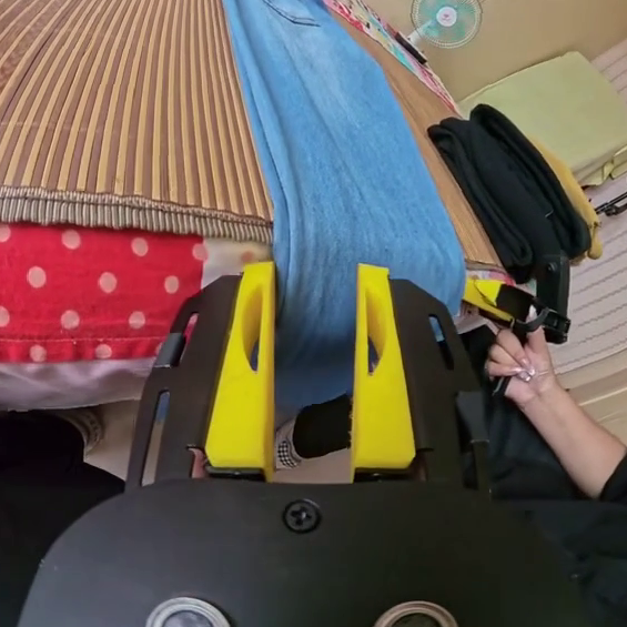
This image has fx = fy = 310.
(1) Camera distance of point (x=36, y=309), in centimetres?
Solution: ~9.3 centimetres
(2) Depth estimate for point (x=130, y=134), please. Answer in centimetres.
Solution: ~12.1 centimetres
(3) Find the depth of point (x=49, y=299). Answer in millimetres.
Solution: ~95 millimetres
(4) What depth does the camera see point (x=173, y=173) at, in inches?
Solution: ~5.2 inches
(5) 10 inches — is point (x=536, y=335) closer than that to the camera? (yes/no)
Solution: no
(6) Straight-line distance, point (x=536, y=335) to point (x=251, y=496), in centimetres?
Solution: ~37.7 centimetres
